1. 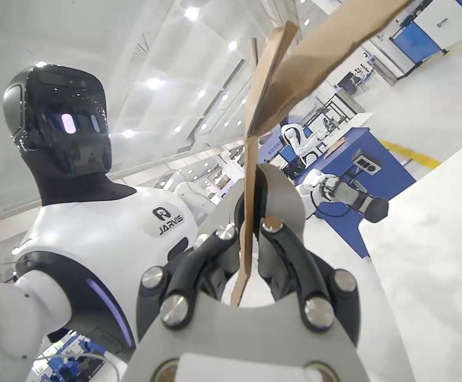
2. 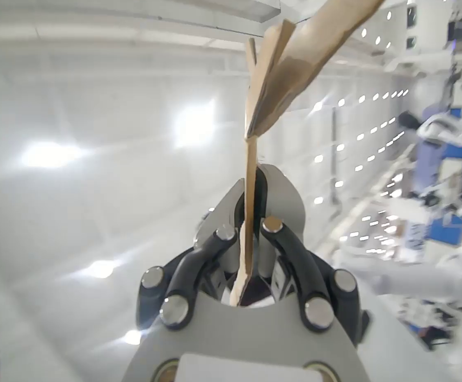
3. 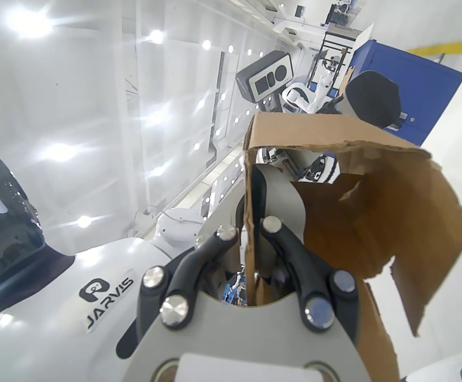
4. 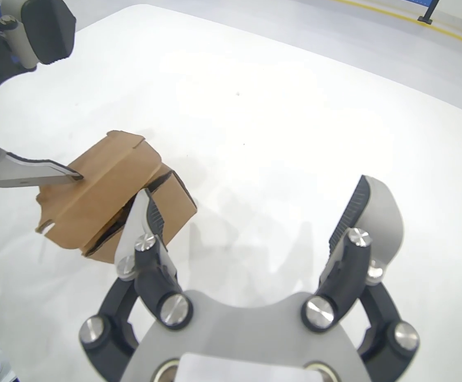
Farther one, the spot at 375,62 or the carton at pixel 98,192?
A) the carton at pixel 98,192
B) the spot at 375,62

B

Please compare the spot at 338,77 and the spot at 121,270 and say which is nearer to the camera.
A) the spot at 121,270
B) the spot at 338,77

A

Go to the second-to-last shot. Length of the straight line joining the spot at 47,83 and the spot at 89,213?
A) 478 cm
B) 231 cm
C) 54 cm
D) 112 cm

B

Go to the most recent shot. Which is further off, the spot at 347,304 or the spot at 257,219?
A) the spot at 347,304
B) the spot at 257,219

B

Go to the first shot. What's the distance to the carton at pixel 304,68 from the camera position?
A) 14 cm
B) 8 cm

B

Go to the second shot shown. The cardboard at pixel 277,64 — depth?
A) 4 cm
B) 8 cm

B

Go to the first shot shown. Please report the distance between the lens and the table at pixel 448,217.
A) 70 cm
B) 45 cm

B

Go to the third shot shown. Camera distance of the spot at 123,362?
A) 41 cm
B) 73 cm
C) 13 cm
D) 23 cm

D

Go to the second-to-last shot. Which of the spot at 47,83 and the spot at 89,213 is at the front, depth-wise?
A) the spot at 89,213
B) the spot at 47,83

B

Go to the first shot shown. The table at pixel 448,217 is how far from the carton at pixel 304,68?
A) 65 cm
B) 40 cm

A

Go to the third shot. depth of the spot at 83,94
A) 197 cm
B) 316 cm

B

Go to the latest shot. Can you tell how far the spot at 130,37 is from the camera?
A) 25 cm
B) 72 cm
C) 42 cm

C

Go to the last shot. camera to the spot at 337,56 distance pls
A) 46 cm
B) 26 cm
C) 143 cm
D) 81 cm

C

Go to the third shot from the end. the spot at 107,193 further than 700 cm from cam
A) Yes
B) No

B

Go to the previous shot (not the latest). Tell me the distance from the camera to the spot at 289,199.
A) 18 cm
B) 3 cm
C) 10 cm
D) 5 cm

C

